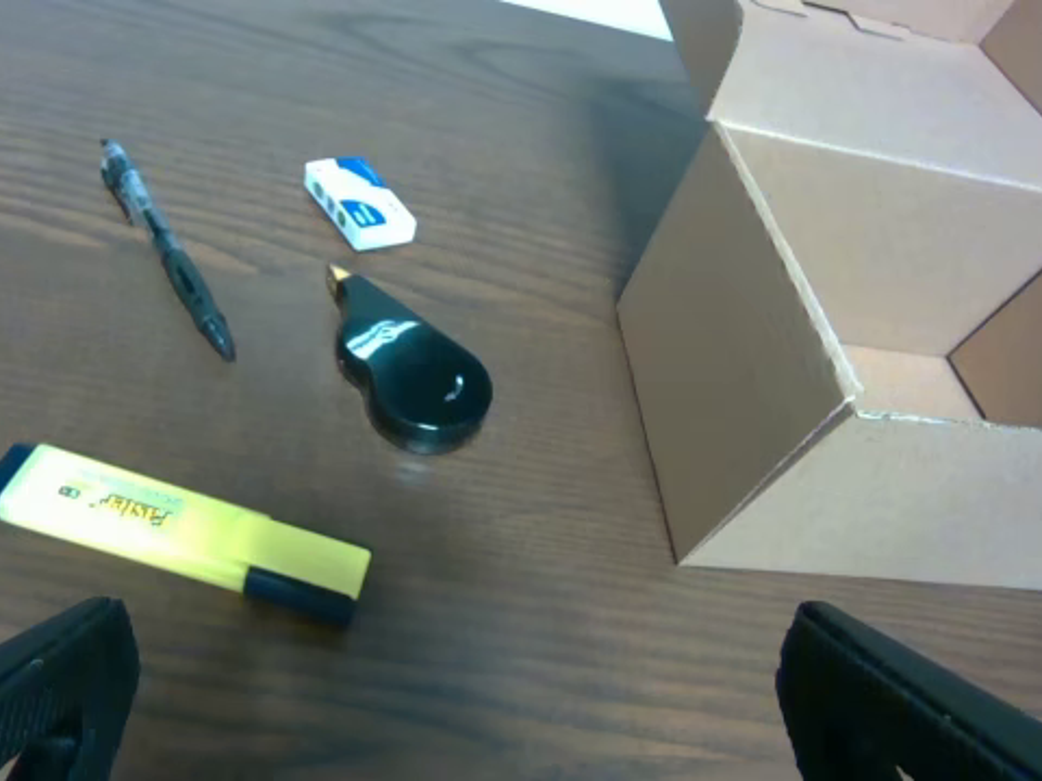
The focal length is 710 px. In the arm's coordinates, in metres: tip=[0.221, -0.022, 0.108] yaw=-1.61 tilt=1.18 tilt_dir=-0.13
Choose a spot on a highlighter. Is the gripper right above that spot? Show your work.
Highlighter: at (53, 491)
Where the gripper would land: below the picture
Error right in the picture ≈ -0.096 m
Error up in the picture ≈ 0.075 m
Picture right, in the arm's axes = (cos(yaw), sin(yaw)) = (cos(-1.61), sin(-1.61)) = (-0.039, -0.999)
Picture up, in the arm's axes = (-sin(yaw), cos(yaw)) = (0.999, -0.039)
Move = error right · picture right + error up · picture up = -0.096 · (-0.039, -0.999) + 0.075 · (0.999, -0.039) = (0.079, 0.093) m
Goal = tip + move = (0.221, -0.022) + (0.079, 0.093) = (0.300, 0.071) m
Length of the move = √(0.079² + 0.093²) = 0.122 m
Lined up (within 0.02 m)? 0.122 ≥ 0.02, so no
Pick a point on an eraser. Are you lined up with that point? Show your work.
Eraser: at (367, 213)
Where the gripper would land: below the picture
Error right in the picture ≈ -0.018 m
Error up in the picture ≈ 0.229 m
Picture right, in the arm's axes = (cos(yaw), sin(yaw)) = (cos(-1.61), sin(-1.61)) = (-0.039, -0.999)
Picture up, in the arm's axes = (-sin(yaw), cos(yaw)) = (0.999, -0.039)
Move = error right · picture right + error up · picture up = -0.018 · (-0.039, -0.999) + 0.229 · (0.999, -0.039) = (0.229, 0.009) m
Goal = tip + move = (0.221, -0.022) + (0.229, 0.009) = (0.450, -0.013) m
Length of the move = √(0.229² + 0.009²) = 0.229 m
Lined up (within 0.02 m)? 0.229 ≥ 0.02, so no
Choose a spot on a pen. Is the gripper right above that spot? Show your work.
Pen: at (122, 176)
Where the gripper would land: below the picture
Error right in the picture ≈ -0.125 m
Error up in the picture ≈ 0.234 m
Picture right, in the arm's axes = (cos(yaw), sin(yaw)) = (cos(-1.61), sin(-1.61)) = (-0.039, -0.999)
Picture up, in the arm's axes = (-sin(yaw), cos(yaw)) = (0.999, -0.039)
Move = error right · picture right + error up · picture up = -0.125 · (-0.039, -0.999) + 0.234 · (0.999, -0.039) = (0.239, 0.116) m
Goal = tip + move = (0.221, -0.022) + (0.239, 0.116) = (0.460, 0.094) m
Length of the move = √(0.239² + 0.116²) = 0.266 m
Lined up (within 0.02 m)? 0.266 ≥ 0.02, so no
